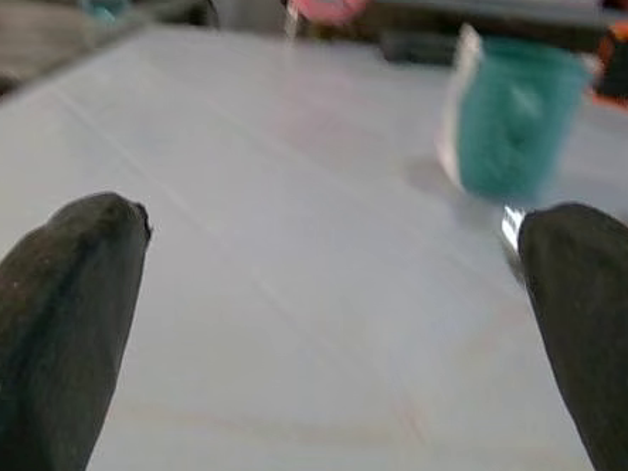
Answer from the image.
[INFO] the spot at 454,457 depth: 0.199 m
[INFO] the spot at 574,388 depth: 0.087 m
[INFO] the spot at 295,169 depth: 0.396 m
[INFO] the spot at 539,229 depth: 0.096 m
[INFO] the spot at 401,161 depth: 0.430 m
